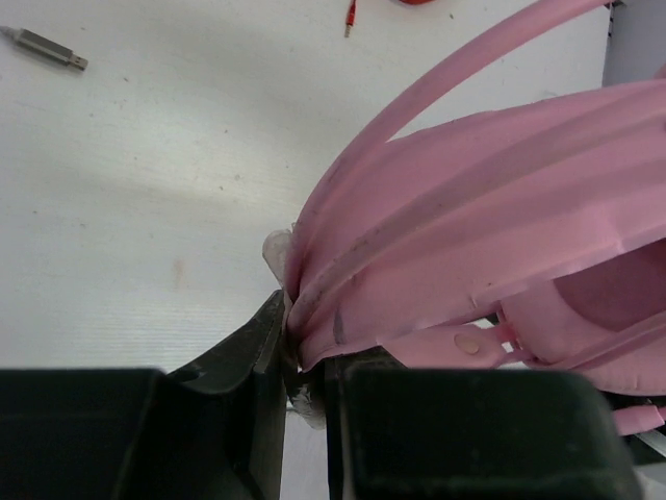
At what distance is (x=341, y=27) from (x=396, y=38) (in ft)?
0.264

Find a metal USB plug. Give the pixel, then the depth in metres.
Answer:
(47, 47), 0.314 metres

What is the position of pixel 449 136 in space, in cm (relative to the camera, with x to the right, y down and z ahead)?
(3.0, -2.8, 9.8)

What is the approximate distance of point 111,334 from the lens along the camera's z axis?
360 mm

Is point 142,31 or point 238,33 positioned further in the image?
point 238,33

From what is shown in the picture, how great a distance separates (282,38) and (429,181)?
39.7 cm

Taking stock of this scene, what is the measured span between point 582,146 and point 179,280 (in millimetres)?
363

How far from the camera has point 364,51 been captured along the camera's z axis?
47.6 centimetres

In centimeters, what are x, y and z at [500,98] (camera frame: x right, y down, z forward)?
(25.9, -23.0, 60.0)

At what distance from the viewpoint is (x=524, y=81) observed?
24.73 inches

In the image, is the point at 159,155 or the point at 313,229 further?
the point at 159,155

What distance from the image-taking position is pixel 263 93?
417 mm

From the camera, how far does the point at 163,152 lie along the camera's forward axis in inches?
14.68

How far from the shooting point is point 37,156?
32.5 centimetres

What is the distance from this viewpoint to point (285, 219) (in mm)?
438

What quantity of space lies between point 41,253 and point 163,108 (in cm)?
16.2

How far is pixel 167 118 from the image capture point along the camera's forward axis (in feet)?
1.222

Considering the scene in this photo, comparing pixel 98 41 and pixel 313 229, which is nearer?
pixel 313 229

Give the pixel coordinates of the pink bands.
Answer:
[468, 240]
